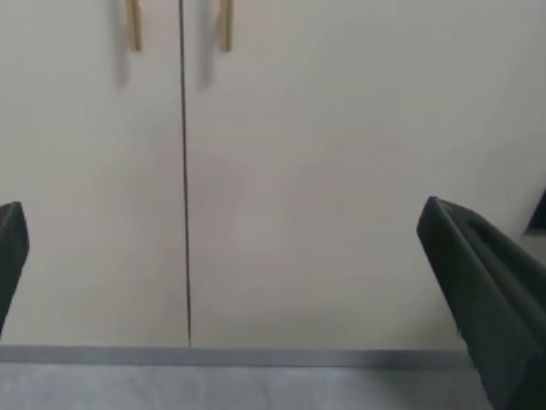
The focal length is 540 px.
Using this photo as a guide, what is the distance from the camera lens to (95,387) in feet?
2.612

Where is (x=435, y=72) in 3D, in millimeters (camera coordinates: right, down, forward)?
(149, -124, 548)

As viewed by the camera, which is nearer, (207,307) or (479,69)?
(479,69)

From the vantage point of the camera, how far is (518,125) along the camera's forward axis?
1.948ft

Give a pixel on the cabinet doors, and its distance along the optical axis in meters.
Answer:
(189, 104), 0.536 meters

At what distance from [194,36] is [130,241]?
25.9cm

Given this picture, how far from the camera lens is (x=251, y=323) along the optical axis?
2.424 feet

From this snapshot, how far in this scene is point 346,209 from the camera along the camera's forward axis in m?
0.637

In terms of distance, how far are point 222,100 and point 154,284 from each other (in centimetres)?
26.7

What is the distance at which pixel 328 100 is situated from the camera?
21.72 inches

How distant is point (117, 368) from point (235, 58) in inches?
21.93

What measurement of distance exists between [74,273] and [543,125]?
1.801ft

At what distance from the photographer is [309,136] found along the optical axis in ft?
1.886

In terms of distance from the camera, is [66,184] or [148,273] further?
[148,273]

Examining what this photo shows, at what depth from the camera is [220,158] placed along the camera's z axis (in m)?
0.578

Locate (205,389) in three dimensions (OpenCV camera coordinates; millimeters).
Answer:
(-106, 290, 820)

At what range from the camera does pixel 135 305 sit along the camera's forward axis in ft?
2.287

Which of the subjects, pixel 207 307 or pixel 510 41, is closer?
pixel 510 41
